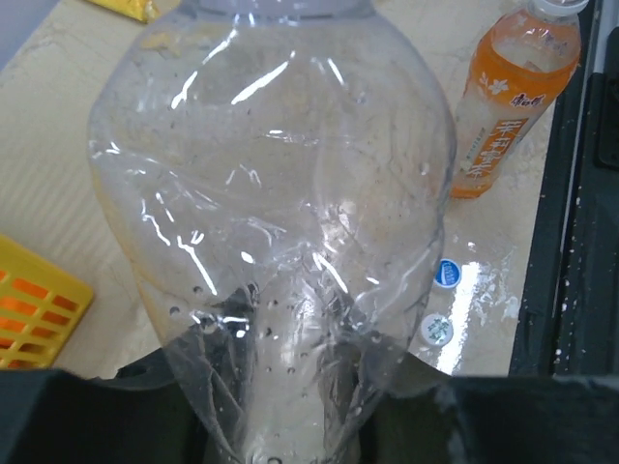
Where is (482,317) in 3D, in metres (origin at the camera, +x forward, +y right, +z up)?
(0.348, 0.154, -0.077)

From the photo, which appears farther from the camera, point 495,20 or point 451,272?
point 495,20

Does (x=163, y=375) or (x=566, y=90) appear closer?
(x=163, y=375)

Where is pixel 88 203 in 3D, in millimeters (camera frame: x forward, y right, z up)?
(424, -258, 36)

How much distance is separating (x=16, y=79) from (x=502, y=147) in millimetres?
606

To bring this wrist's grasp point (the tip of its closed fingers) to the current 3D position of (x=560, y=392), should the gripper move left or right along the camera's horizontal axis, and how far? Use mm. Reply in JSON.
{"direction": "right", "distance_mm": 29}

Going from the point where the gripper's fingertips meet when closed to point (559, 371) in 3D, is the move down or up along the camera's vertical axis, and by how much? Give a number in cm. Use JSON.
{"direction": "down", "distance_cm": 9.4}

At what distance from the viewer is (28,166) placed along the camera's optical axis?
449 mm

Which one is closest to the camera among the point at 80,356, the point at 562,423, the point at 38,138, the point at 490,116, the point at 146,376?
the point at 562,423

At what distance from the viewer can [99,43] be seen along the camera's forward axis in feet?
1.703

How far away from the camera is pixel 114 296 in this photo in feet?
1.248

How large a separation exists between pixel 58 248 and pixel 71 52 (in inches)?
11.64

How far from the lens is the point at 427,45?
1.553ft

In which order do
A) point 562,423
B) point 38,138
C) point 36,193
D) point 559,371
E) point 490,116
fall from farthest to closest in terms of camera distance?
point 38,138
point 36,193
point 559,371
point 490,116
point 562,423

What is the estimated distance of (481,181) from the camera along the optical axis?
0.349 m

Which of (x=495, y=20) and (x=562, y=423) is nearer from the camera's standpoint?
(x=562, y=423)

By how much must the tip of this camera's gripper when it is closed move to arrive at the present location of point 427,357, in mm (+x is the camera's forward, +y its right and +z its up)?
(190, 109, -86)

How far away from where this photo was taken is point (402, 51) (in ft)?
1.491

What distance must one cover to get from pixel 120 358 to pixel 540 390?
399mm

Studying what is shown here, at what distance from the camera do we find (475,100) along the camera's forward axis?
0.271 meters

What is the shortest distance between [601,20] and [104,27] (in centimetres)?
66.0

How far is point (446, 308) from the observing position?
0.353 metres

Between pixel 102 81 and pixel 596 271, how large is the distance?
24.06 inches

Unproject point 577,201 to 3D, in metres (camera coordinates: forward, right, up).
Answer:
(0.380, 0.267, 0.034)

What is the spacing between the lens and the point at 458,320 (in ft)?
1.142

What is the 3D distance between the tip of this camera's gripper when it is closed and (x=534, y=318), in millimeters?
292

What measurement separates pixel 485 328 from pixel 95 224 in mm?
416
